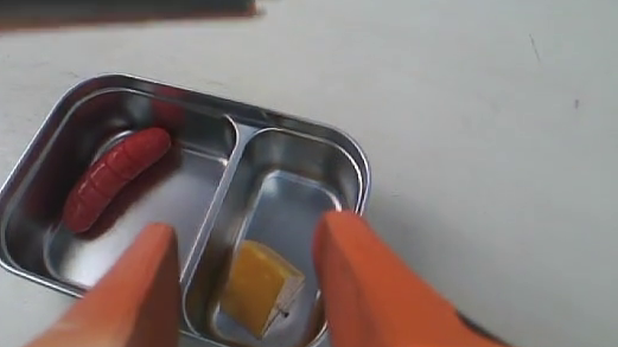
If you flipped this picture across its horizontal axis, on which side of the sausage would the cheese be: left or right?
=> right
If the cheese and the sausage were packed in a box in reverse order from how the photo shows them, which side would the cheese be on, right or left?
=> left
